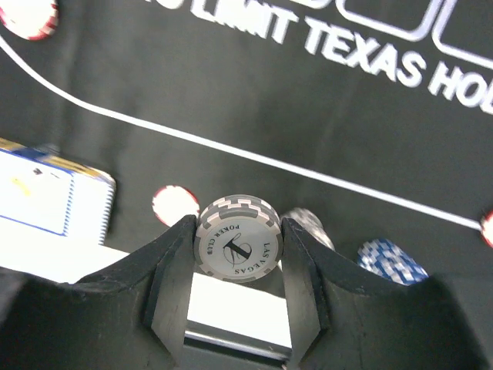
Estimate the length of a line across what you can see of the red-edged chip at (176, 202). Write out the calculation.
Real size ≈ 4.1 cm
Edge pixels: (154, 212), (194, 196)
Size in pixels = √((194 - 154)² + (212 - 196)²) = 43 px
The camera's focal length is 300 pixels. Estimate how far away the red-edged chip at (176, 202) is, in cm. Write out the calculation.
Distance from the camera = focal length × real size / size in pixels = 300 × 4.1 / 43 = 28.6 cm
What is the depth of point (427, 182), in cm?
26.5
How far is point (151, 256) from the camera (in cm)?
9.2
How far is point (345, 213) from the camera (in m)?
0.28
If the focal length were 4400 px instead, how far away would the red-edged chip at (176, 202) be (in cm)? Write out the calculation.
Distance from the camera = focal length × real size / size in pixels = 4400 × 4.1 / 43 = 419.5 cm
